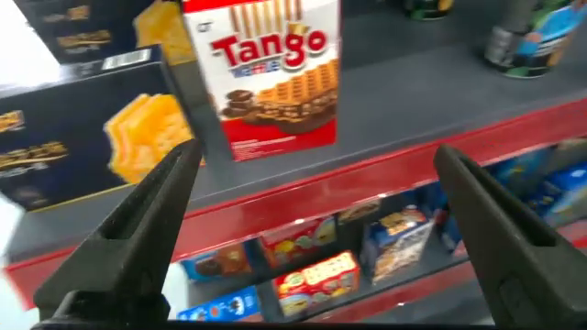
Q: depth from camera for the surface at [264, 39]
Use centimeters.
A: approximately 19.3 centimeters
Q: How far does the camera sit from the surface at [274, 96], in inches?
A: approximately 9.0 inches
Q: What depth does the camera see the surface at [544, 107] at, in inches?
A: approximately 11.8 inches
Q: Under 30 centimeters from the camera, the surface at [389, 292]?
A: no
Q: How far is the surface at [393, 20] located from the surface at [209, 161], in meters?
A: approximately 0.360 meters
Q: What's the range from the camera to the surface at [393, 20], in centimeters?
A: approximately 45.4 centimeters
